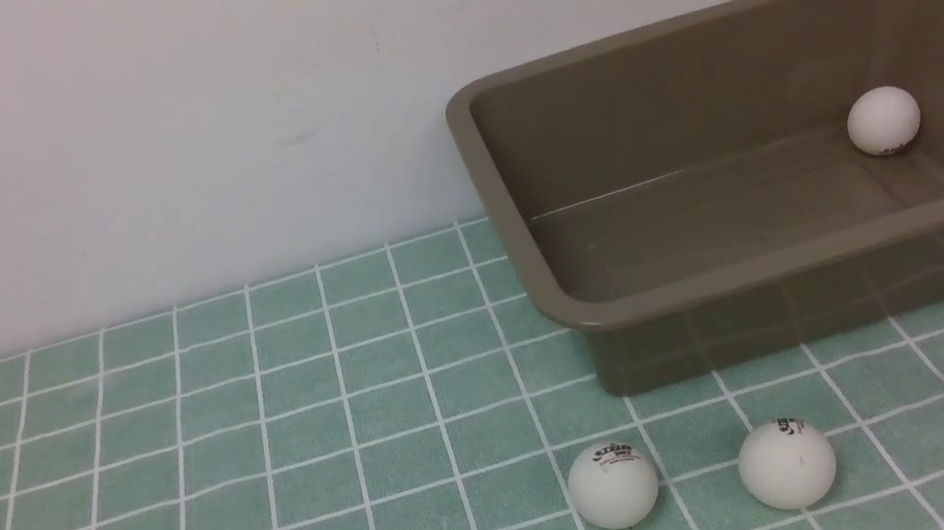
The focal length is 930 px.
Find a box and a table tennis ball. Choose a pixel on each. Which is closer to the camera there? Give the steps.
Box: at (713, 235), depth ≈ 55.6 cm
Table tennis ball: at (787, 455), depth ≈ 40.0 cm
Depths: 40.0 < 55.6
Closer to the camera: table tennis ball
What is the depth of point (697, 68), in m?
0.563
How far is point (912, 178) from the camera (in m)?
0.557
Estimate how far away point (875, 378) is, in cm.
46.4
